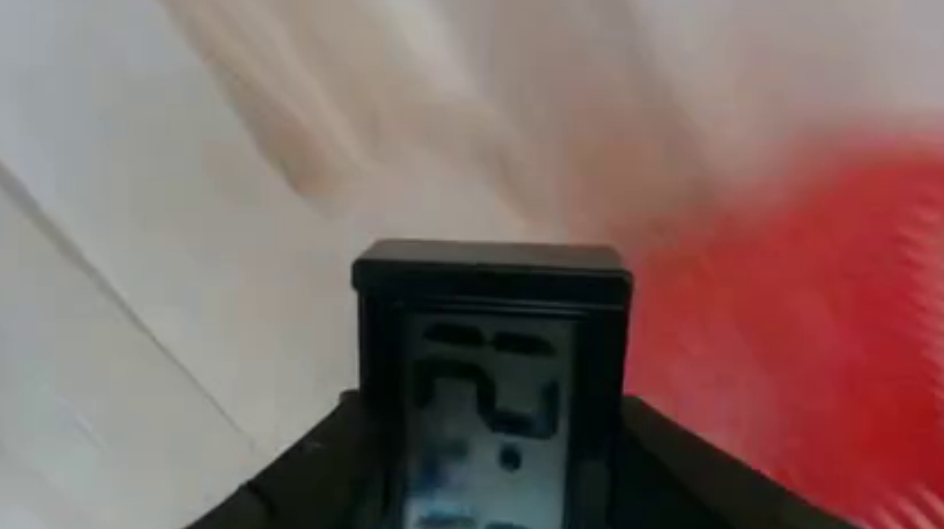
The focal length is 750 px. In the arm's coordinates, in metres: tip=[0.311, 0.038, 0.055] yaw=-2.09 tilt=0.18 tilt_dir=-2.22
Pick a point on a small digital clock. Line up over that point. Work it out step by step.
Small digital clock: at (489, 466)
Where the gripper would land: (495, 428)
Offset right in the image ~ -0.004 m
Offset up in the image ~ 0.001 m
Image right, in the arm's axes = (cos(yaw), sin(yaw)) = (cos(-2.09), sin(-2.09)) = (-0.496, -0.868)
Image up, in the arm's axes = (-sin(yaw), cos(yaw)) = (0.868, -0.496)
Move = offset right * image right + offset up * image up = -0.004 * (-0.496, -0.868) + 0.001 * (0.868, -0.496) = (0.003, 0.003) m
Goal = tip + move = (0.311, 0.038) + (0.003, 0.003) = (0.314, 0.041) m
Distance to move = sqrt(0.003**2 + 0.003**2) = 0.004 m
Lined up before moving (within 0.02 m)? 0.004 < 0.02, so yes
